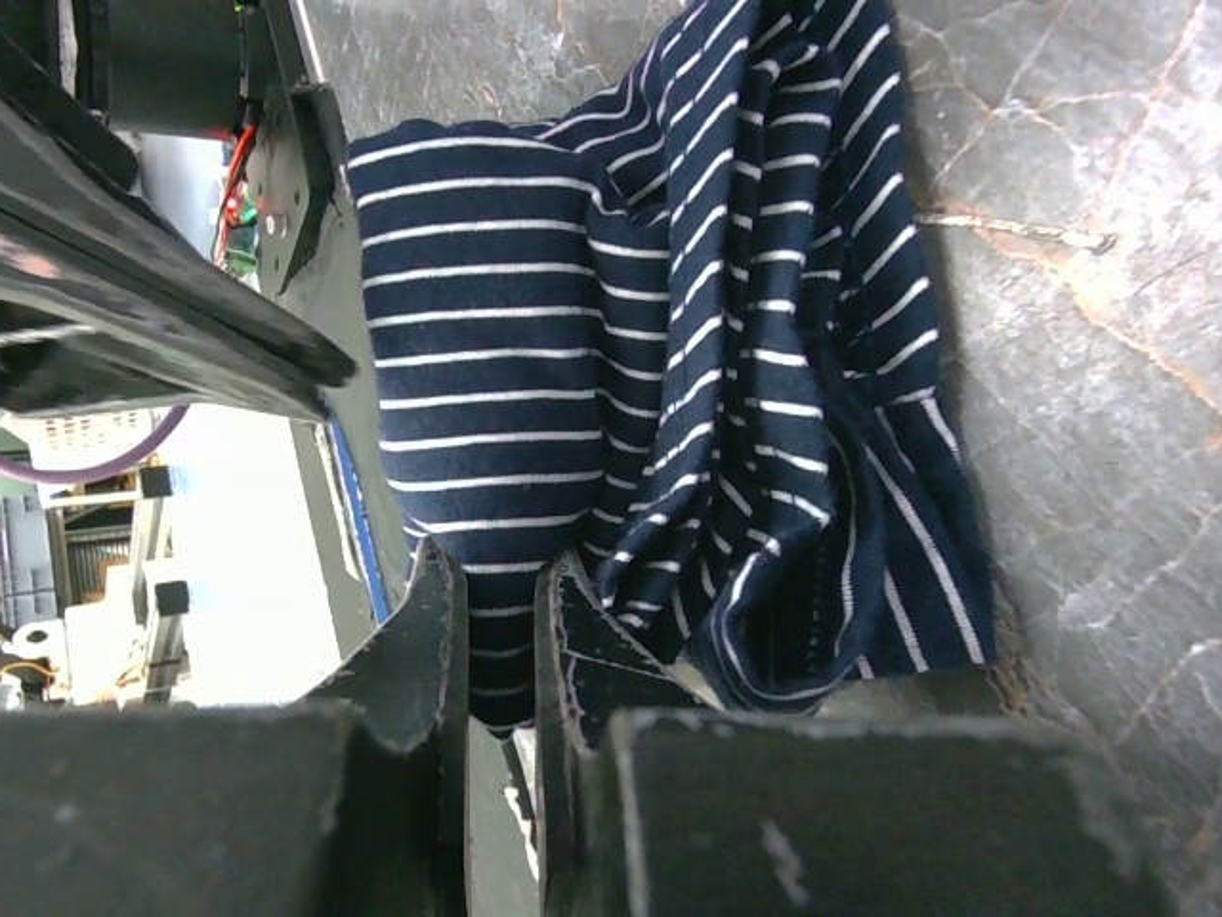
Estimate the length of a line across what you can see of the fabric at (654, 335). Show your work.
True size ~ 10.0 cm
Edge pixels: (612, 87), (714, 688)
Apparent size = sqrt((714 - 612)**2 + (688 - 87)**2) = 610 px
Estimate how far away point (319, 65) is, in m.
0.306
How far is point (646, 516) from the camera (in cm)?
11.8
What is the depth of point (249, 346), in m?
0.121
